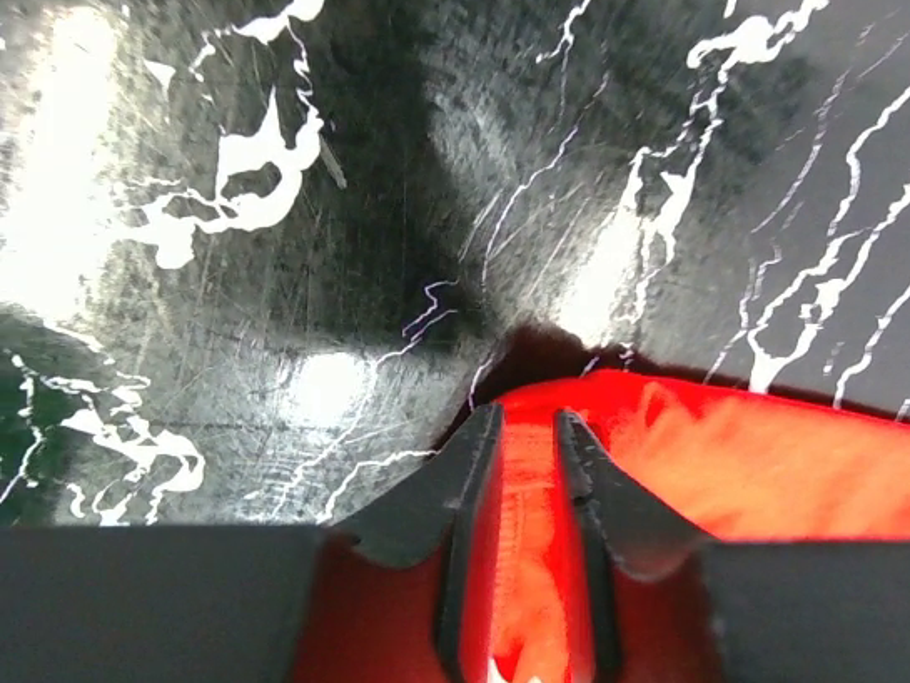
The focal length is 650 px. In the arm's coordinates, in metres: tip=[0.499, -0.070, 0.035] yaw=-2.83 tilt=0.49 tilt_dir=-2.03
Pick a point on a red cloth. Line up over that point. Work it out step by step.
Red cloth: at (752, 465)
Going straight down, the gripper lands at: (501, 376)
Error right in the picture ≈ 0.078 m
Error up in the picture ≈ -0.043 m
Picture right, in the arm's axes = (cos(yaw), sin(yaw)) = (cos(-2.83), sin(-2.83)) = (-0.952, -0.307)
Picture up, in the arm's axes = (-sin(yaw), cos(yaw)) = (0.307, -0.952)
Move = error right × picture right + error up × picture up = 0.078 × (-0.952, -0.307) + (-0.043) × (0.307, -0.952) = (-0.087, 0.017) m
Target = tip + move = (0.499, -0.070) + (-0.087, 0.017) = (0.412, -0.053) m
Distance to move = √((-0.087)² + 0.017²) = 0.089 m
Lined up already (within 0.02 m)? 0.089 ≥ 0.02, so no
